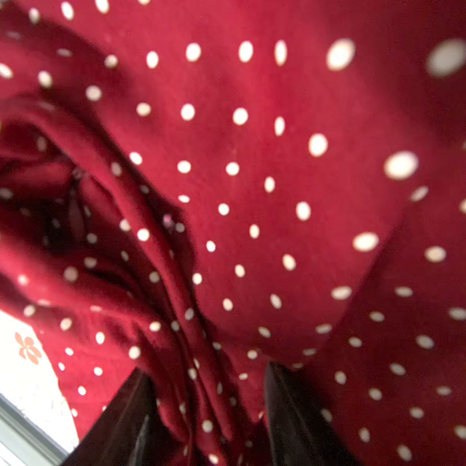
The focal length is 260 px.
distance from camera to the dotted cloth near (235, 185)?
(A) 7.3 cm (B) 1.1 cm (C) 2.1 cm (D) 3.9 cm
(A)
In end-effector terms, how much left/right and up/down until the tool tip points at the dotted cloth?
(A) right 0.4 cm, up 6.5 cm (B) right 0.4 cm, down 6.5 cm
(A)
